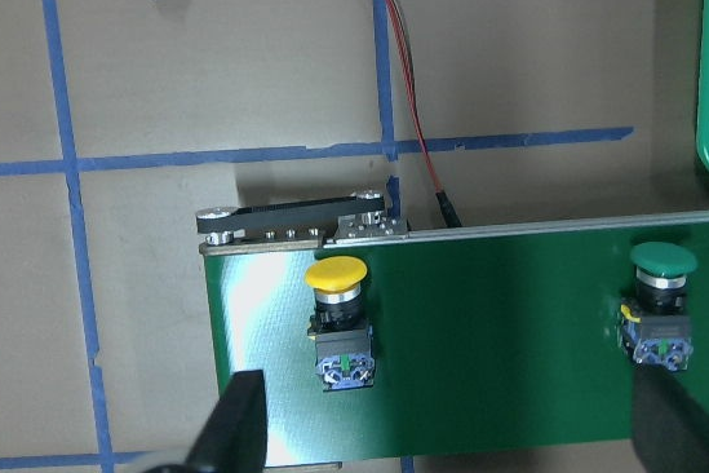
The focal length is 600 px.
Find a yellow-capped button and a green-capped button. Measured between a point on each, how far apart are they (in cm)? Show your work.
Yellow-capped button: at (337, 273), depth ≈ 37.4 cm
Green-capped button: at (668, 260), depth ≈ 37.3 cm
Offset in the image plane ≈ 20.7 cm
Depth offset = 37.4 - 37.3 = 0.1 cm
Total distance = √(offset in the image plane² + depth offset²) = √(20.7² + 0.1²) = 20.7 cm
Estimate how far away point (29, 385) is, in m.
0.473
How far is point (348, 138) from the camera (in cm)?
45.2
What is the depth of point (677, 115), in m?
0.456
